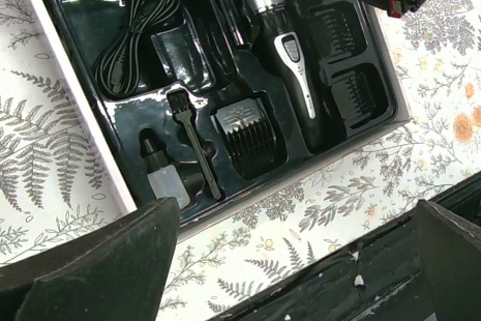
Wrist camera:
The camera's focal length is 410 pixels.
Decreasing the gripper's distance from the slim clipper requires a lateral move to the left.
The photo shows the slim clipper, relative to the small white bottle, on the right.
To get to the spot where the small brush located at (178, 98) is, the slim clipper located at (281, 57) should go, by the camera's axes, 72mm to the left, 42mm down and 49mm back.
